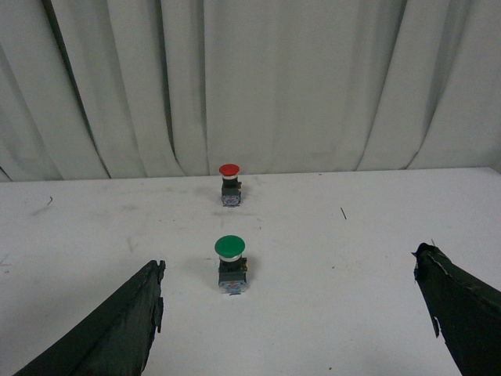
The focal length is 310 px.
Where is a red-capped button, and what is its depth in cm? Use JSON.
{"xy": [228, 170], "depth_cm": 57.6}
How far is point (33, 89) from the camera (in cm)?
58.1
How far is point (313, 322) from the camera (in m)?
0.381
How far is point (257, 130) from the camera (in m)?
0.638
